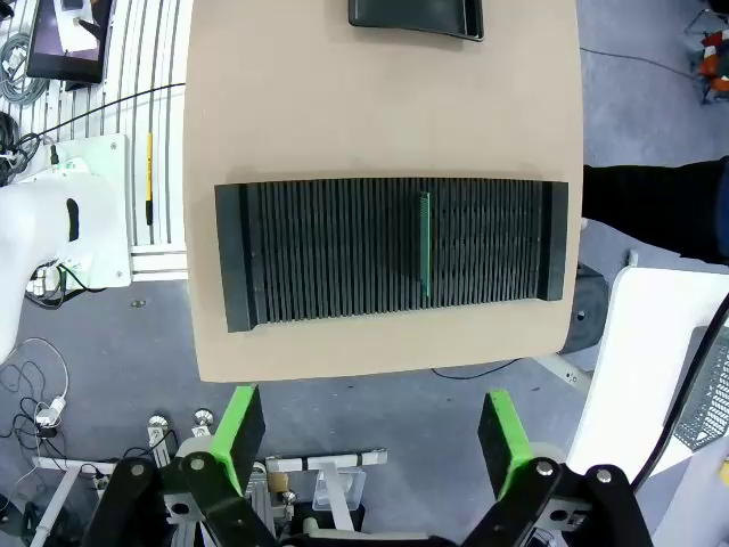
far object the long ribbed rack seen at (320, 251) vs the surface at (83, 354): the surface at (83, 354)
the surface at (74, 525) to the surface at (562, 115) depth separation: 87 cm
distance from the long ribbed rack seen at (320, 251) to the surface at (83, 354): 136 cm
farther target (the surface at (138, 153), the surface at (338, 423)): the surface at (338, 423)
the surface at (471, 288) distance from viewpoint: 56 cm
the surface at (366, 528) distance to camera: 181 cm
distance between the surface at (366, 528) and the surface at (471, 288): 175 cm
